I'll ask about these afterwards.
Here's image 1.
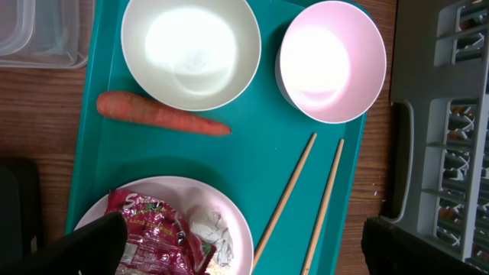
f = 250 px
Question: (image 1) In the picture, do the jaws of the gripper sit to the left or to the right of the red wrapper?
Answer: Right.

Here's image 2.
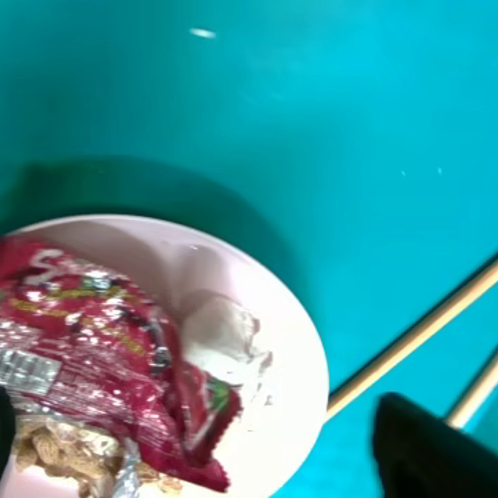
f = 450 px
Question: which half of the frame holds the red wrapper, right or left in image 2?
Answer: Left.

